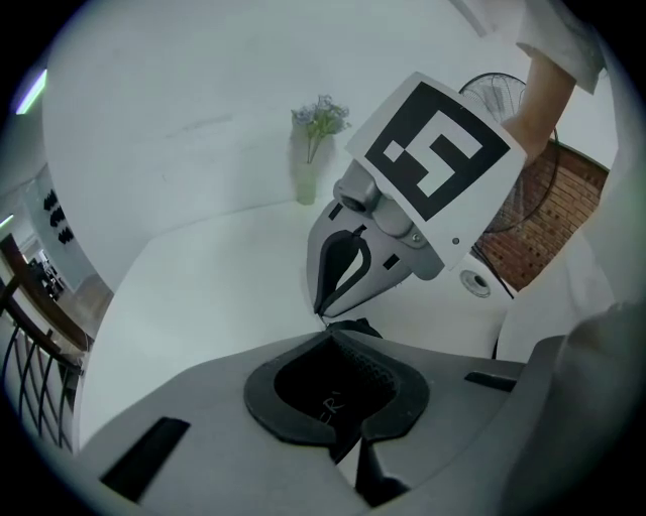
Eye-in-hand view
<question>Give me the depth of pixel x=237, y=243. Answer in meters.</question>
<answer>0.314 m.</answer>
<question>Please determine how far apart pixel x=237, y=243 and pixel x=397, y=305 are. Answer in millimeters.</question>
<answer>337 mm.</answer>
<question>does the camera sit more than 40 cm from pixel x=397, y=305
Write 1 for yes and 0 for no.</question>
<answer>0</answer>
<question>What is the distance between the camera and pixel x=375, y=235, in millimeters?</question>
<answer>126 mm.</answer>
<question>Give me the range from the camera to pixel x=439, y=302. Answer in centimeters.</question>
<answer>19.8 cm.</answer>
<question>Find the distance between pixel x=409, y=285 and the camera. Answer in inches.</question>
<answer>9.0 in.</answer>
